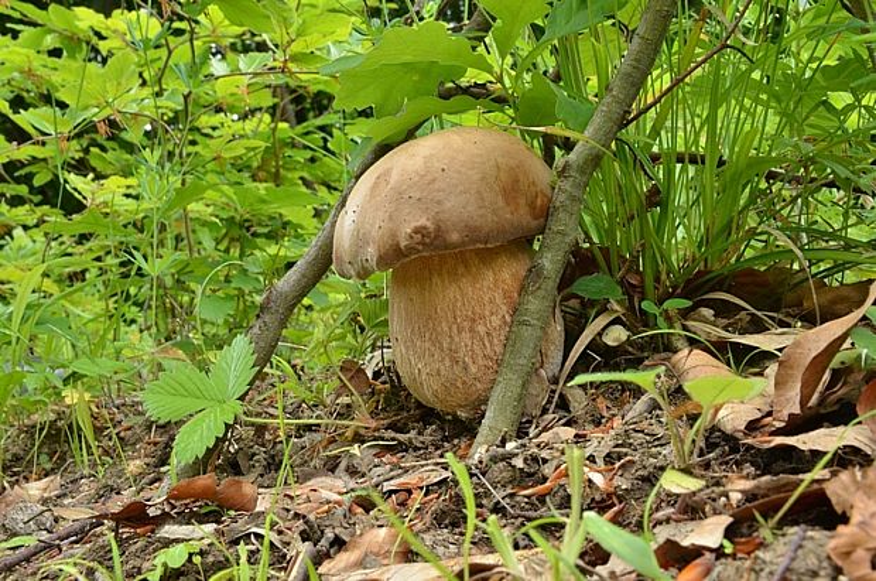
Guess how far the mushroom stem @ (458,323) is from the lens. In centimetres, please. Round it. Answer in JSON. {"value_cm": 61}
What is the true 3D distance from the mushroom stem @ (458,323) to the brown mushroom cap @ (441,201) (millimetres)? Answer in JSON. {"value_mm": 77}
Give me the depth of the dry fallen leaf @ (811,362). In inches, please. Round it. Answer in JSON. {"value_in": 19}
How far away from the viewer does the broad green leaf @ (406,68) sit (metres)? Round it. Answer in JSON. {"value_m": 0.60}
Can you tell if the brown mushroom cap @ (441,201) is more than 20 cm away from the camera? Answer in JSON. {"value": true}
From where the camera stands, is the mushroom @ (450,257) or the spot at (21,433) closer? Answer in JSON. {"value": "mushroom @ (450,257)"}
